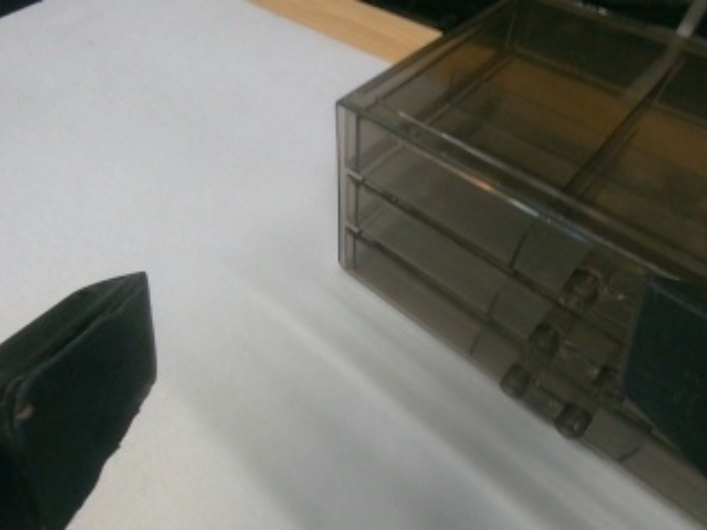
Q1. I'd like the distance from the camera to pixel (447, 199). I need it in cm. Reply in plain English.
A1. Pixel (447, 199) sits about 17.5 cm away.

Q2. What's the depth of the small drawer knob at pixel (577, 288) in this frame, in cm? Reply in plain English.
A2. It's 15.8 cm away.

Q3. What's the straight distance from the small drawer knob at pixel (577, 288) over to pixel (80, 475), in cm? Reply in plain English.
A3. It's about 14.6 cm.

